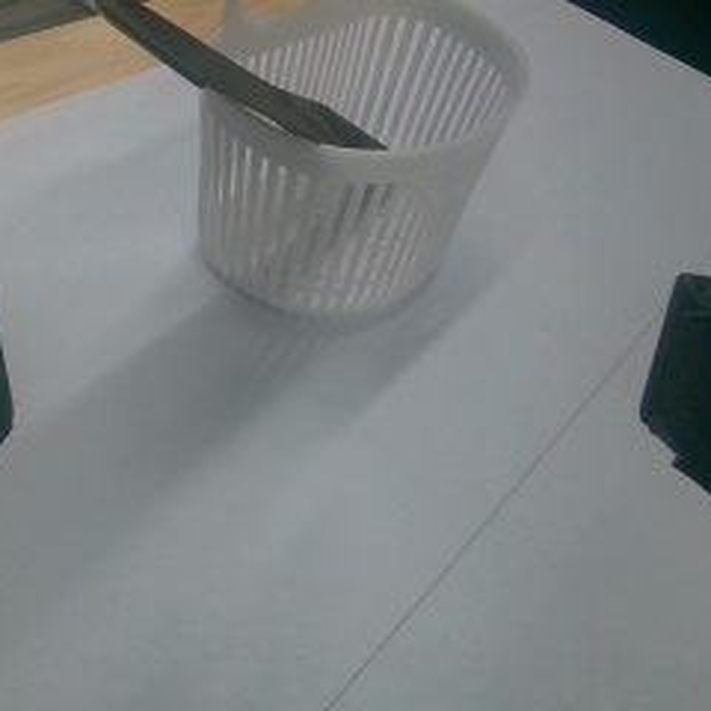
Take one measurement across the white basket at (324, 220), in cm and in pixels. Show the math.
Actual size ≈ 10.4 cm
Edge pixels: (202, 158), (487, 158)
Apparent size = 487 − 202 = 285 px
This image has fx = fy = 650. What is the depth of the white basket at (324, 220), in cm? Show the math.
Depth = focal length × actual size ÷ apparent size = 650 × 10.4 ÷ 285 = 23.7 cm
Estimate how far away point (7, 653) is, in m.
0.186
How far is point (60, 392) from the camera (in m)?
0.240
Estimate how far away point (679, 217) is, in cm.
37.2
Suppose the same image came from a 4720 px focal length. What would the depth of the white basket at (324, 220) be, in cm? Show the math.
Depth = focal length × actual size ÷ apparent size = 4720 × 10.4 ÷ 285 = 172.2 cm
